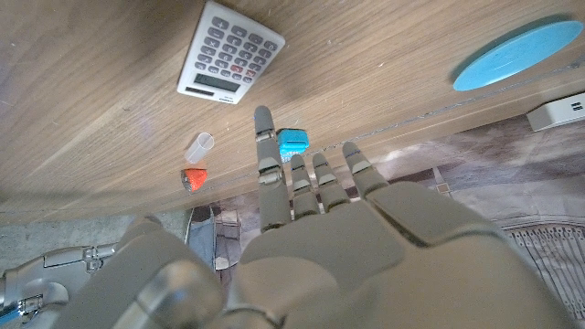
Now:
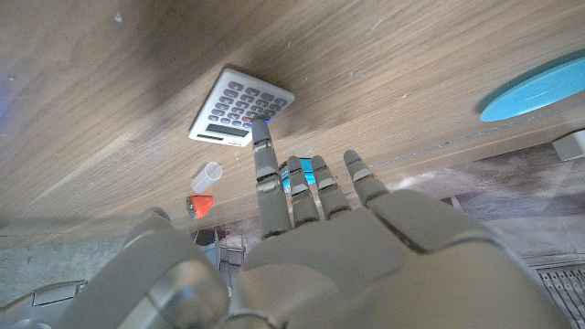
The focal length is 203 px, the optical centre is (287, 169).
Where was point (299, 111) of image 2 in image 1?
[284, 80]
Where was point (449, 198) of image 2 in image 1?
[431, 169]
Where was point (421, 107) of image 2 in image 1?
[398, 76]
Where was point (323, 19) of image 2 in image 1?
out of view
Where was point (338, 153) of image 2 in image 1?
[324, 126]
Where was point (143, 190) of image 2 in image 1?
[138, 162]
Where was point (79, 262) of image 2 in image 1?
[78, 239]
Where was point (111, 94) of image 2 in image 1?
[106, 60]
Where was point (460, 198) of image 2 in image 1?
[441, 169]
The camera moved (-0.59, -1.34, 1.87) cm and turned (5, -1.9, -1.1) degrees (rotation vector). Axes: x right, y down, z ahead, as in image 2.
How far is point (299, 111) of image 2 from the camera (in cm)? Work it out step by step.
Same point in image 1: (284, 80)
Lens distortion: small, but non-square pixels can throw off triangulation
Depth ≈ 17.5 cm
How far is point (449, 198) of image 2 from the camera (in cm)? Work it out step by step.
Same point in image 1: (431, 169)
Lens distortion: small
Without the rotation = (431, 169) rotated by (-5, 1.9, 1.1) degrees = (442, 190)
Shift in y = 190 - 198 = -8 px, too small to triangulate
Depth ≈ 56.9 cm
